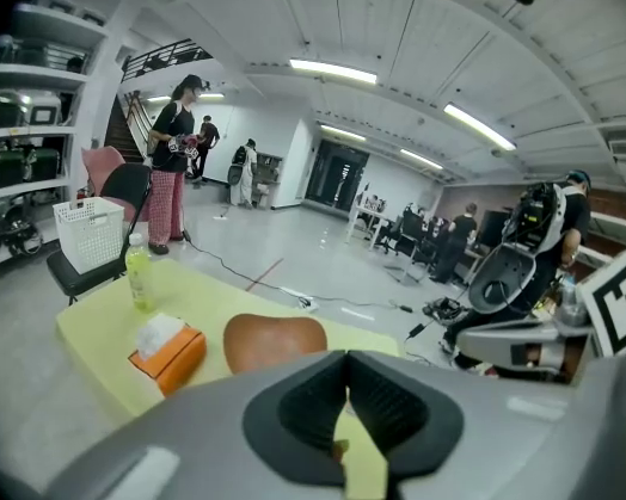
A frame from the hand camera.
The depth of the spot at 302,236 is 302.8 centimetres.
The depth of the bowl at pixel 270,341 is 43.5 centimetres.
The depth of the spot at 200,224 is 232.8 centimetres.
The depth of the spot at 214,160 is 433.8 centimetres.
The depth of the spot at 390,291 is 189.3 centimetres.
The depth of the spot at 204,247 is 179.0 centimetres.
